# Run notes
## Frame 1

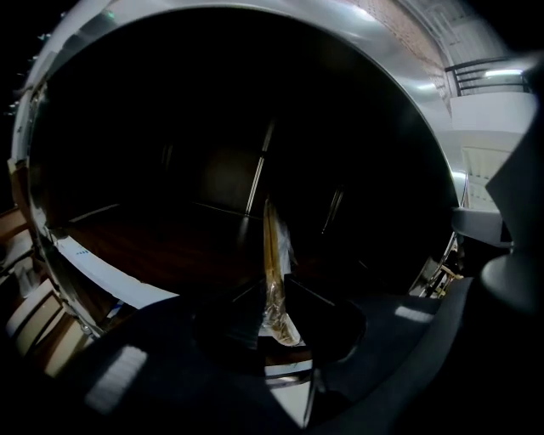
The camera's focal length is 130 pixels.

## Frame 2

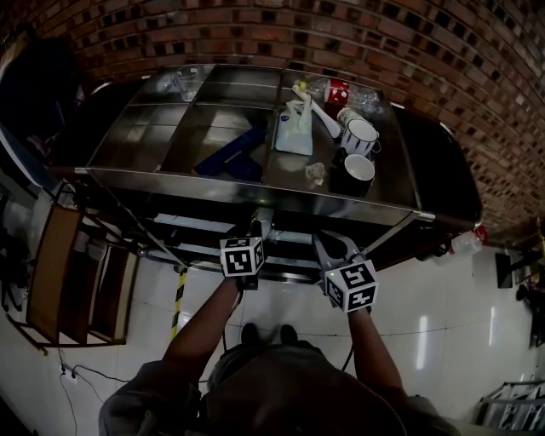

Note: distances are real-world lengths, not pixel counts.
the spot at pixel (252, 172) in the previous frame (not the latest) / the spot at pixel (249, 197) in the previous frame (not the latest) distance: 9.1 cm
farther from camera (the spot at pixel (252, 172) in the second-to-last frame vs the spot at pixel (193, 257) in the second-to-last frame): the spot at pixel (252, 172) in the second-to-last frame
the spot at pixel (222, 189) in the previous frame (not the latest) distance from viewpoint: 45.0 cm
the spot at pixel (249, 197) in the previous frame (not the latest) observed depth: 47.2 cm
